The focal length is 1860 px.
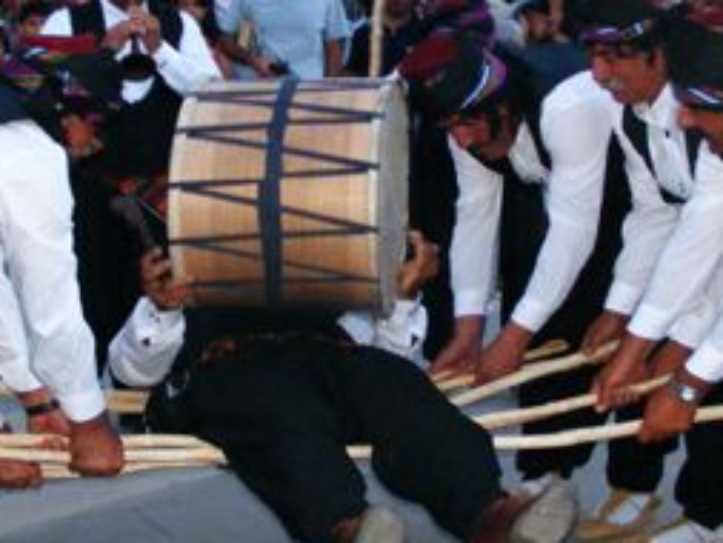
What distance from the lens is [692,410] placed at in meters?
4.79

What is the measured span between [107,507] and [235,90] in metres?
2.14

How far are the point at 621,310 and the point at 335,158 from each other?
1.21 meters

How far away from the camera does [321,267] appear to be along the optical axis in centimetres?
474

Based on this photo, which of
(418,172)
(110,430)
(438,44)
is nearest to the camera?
(110,430)

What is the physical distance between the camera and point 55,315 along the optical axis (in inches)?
168

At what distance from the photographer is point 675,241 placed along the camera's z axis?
5.01 m

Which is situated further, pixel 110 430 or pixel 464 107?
pixel 464 107

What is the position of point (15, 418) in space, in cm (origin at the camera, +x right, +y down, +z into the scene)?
(-140, 60, 753)

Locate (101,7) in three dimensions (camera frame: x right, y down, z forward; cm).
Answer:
(-100, -102, 716)

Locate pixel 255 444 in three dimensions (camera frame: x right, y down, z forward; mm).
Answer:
(-271, 443, 4772)

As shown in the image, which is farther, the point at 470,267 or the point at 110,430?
the point at 470,267

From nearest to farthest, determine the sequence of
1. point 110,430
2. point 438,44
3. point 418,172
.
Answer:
point 110,430 < point 438,44 < point 418,172

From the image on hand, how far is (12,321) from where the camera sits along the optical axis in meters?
4.49

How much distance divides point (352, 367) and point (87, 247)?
2150 mm

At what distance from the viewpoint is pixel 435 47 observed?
534cm

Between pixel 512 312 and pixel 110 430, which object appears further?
pixel 512 312

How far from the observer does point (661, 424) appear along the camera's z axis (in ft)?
15.6

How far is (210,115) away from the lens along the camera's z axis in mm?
4928

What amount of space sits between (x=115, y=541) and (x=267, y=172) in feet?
6.33

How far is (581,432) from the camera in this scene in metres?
4.89

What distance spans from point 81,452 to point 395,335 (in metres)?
1.29

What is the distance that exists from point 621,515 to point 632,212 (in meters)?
1.11
